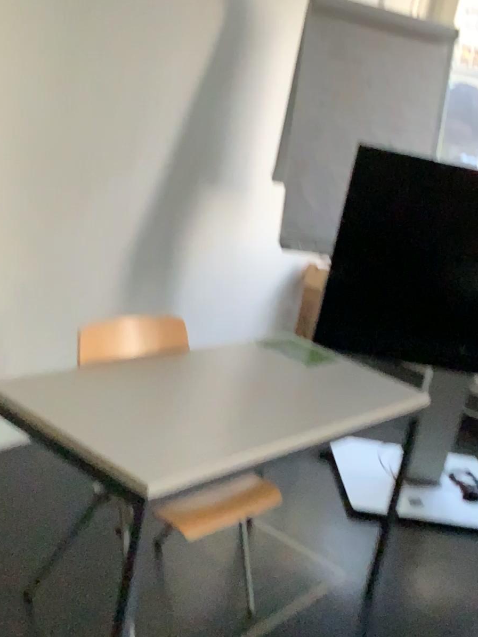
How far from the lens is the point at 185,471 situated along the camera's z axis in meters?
1.80

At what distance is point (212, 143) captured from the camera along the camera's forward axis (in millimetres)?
3790

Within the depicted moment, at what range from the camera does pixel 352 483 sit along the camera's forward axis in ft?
11.4

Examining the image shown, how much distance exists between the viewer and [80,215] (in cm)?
332

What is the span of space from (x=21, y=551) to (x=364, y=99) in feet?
7.66

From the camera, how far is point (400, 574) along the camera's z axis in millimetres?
2931

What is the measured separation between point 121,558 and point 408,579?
4.04 feet

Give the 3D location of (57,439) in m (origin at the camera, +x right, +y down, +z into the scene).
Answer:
(-0.39, 0.26, 1.87)

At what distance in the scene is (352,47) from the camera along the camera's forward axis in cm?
366

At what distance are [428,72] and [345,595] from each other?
7.55ft

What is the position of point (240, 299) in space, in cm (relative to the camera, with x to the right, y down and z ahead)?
(1, -9, 427)

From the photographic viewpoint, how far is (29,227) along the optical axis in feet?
10.3

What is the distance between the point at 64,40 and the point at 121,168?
0.58 m

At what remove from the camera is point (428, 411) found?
144 inches

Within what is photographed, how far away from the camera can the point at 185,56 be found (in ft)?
11.4

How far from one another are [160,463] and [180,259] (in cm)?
215

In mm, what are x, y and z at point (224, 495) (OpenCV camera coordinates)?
(-41, 521, 2497)
